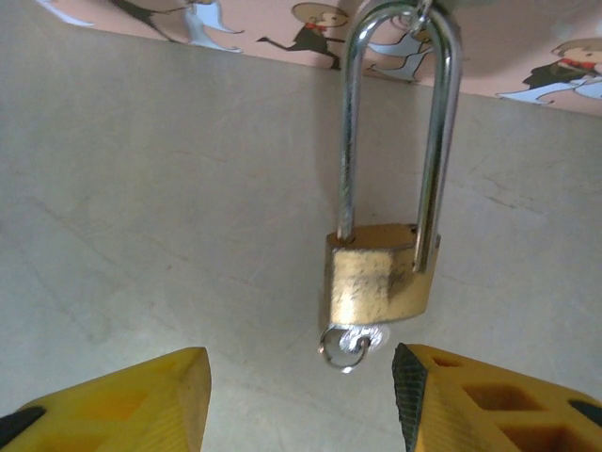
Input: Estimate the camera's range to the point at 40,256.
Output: Roughly 13.0 cm.
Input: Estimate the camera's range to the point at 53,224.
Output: Roughly 12.9 cm.
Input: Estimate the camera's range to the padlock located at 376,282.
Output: Roughly 9.6 cm.
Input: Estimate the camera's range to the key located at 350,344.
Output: Roughly 11.7 cm.
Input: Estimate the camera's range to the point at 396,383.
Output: Roughly 9.2 cm.
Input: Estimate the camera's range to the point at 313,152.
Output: Roughly 11.8 cm.
